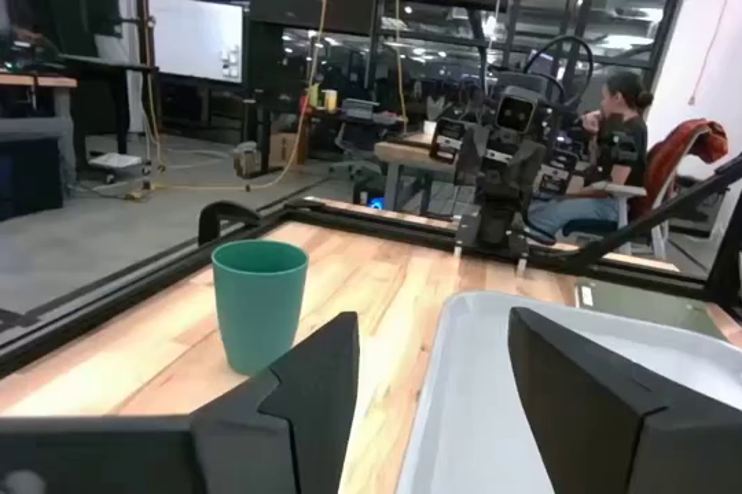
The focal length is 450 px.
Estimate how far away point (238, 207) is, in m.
0.710
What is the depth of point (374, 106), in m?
4.154
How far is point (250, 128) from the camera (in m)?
4.812
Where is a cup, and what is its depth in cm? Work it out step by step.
Location: (257, 324)
Endpoints: (217, 307), (300, 307)
Size in the image = 300 − 217 = 83 px
True size ≈ 6.6 cm
Distance from the camera = focal length × true size ÷ size in the image = 450 × 6.6 ÷ 83 = 35.8 cm
